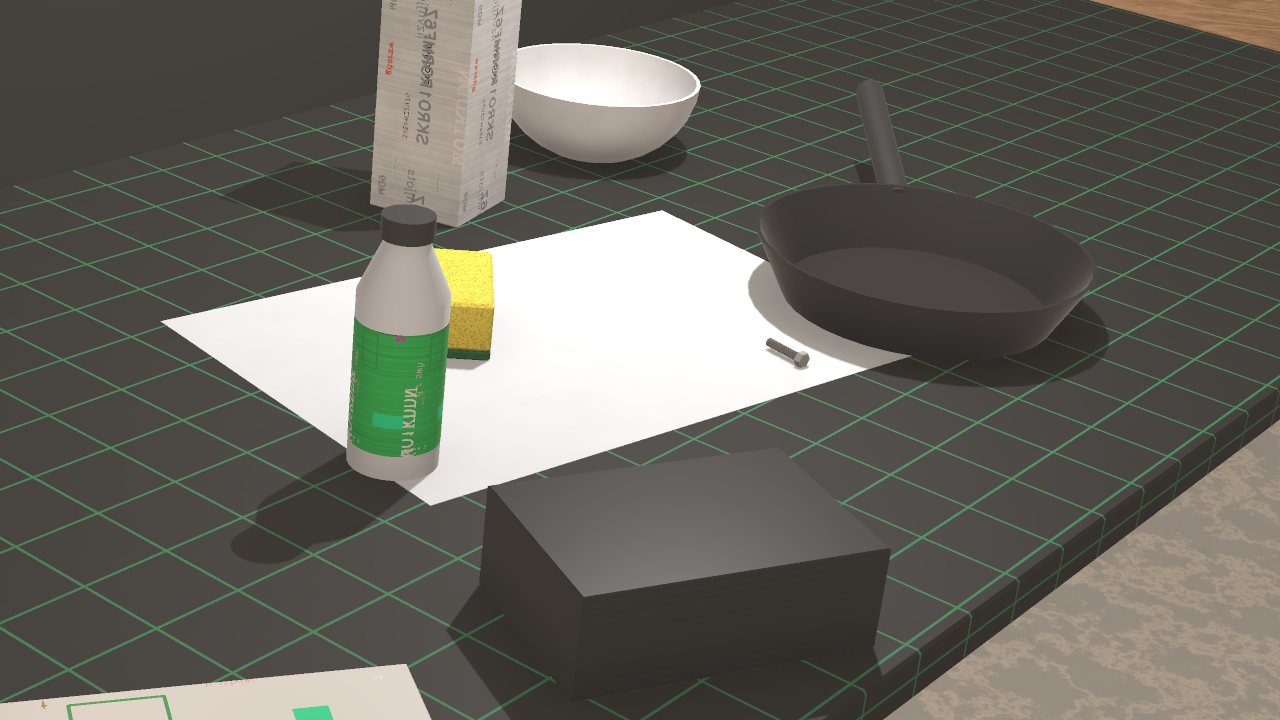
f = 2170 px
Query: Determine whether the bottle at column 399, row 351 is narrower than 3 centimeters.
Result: No.
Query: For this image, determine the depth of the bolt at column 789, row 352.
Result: Along the camera's viewing axis, the bolt at column 789, row 352 is 142 centimeters out.
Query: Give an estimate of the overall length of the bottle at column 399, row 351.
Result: The span of the bottle at column 399, row 351 along its longest direction is 16 centimeters.
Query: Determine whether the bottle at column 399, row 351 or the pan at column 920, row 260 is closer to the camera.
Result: Weighing the bottle at column 399, row 351 against the pan at column 920, row 260 for camera distance, the nearer is the bottle.
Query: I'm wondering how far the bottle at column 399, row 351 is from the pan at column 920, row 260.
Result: The direct distance between the pan at column 920, row 260 and the bottle at column 399, row 351 works out to 55 centimeters.
